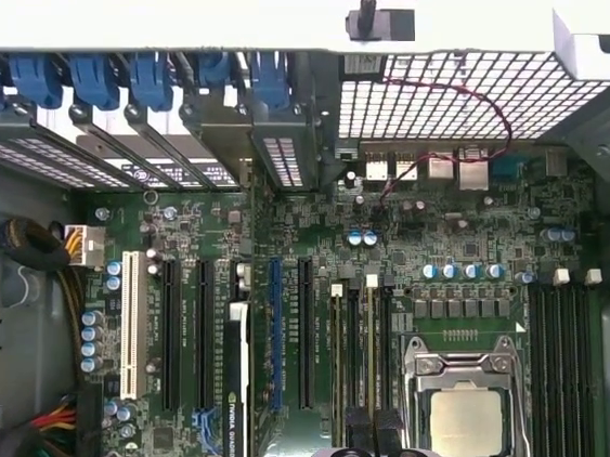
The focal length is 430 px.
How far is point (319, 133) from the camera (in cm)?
22.1
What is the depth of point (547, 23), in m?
0.12
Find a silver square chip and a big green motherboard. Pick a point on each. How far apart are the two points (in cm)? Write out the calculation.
Silver square chip: pixel (466, 418), depth ≈ 25.7 cm
Big green motherboard: pixel (432, 236), depth ≈ 27.1 cm
Difference across the image ≈ 11.2 cm
Depth difference = 27.1 − 25.7 = 1.4 cm
Distance = √(difference across the image² + depth difference²) = √(11.2² + 1.4²) = 11.3 cm
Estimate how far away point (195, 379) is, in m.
0.26
